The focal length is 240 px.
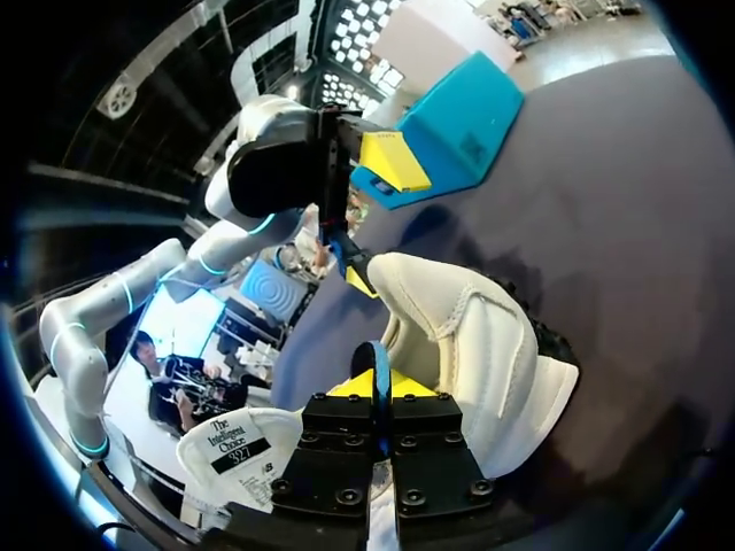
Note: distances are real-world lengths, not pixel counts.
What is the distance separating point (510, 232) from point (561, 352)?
14.1 centimetres

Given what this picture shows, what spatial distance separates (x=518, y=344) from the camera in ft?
0.294

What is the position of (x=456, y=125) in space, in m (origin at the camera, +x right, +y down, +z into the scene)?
(0.105, -0.225, 0.283)

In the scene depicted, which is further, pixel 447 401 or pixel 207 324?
pixel 207 324

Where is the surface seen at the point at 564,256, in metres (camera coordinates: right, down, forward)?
(0.141, -0.020, 0.149)

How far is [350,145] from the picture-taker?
13.1 centimetres

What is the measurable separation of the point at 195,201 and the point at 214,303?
4679 millimetres

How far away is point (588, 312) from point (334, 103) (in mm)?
227

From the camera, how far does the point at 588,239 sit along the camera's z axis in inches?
5.28

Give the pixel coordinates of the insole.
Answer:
[383,377]

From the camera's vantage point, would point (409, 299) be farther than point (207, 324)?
No

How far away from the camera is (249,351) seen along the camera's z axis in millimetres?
3759

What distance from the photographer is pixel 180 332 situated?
1.495 meters

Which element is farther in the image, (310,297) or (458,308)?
(310,297)

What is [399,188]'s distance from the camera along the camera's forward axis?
112 millimetres

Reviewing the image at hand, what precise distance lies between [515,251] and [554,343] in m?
0.106

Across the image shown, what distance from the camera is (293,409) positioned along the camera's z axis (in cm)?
42.3

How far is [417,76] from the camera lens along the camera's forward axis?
153.41 inches
